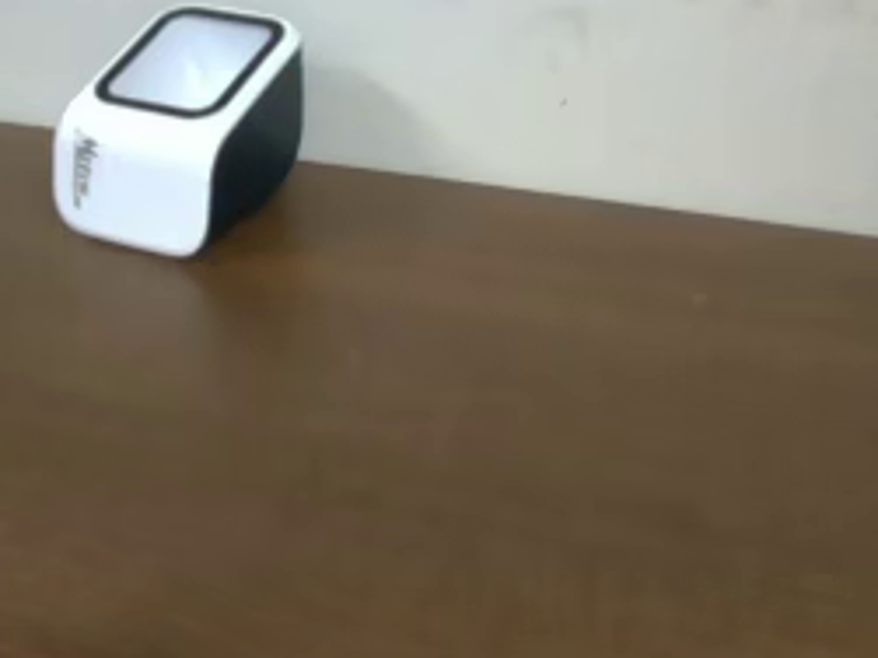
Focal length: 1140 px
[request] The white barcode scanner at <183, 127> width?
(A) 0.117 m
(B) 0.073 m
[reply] (A) 0.117 m
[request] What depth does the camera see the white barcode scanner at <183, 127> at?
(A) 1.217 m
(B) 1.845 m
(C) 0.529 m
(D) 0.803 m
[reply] (C) 0.529 m
